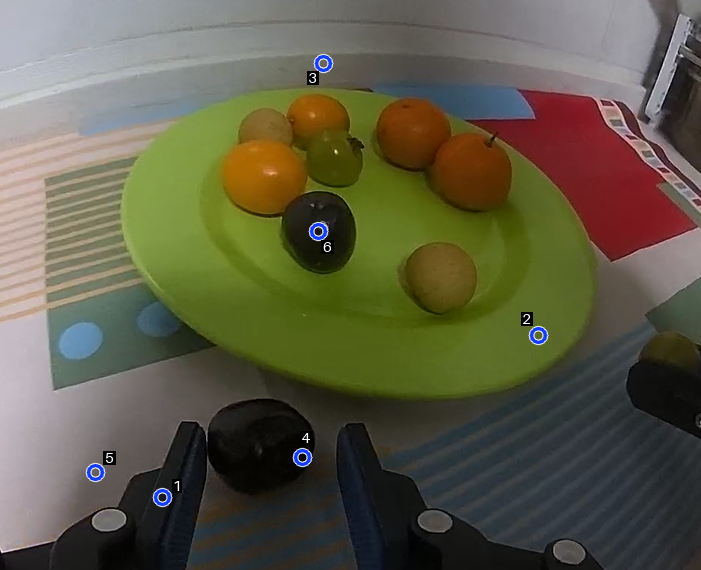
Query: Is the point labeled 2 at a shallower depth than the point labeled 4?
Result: No.
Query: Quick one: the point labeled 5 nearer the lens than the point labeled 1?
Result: No.
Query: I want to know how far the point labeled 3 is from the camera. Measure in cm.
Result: 27.3 cm.
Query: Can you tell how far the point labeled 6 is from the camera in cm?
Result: 16.3 cm.
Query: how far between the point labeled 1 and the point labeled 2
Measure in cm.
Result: 13.5 cm.
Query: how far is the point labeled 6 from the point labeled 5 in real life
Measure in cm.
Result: 11.0 cm.
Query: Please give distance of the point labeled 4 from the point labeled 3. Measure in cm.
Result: 24.8 cm.
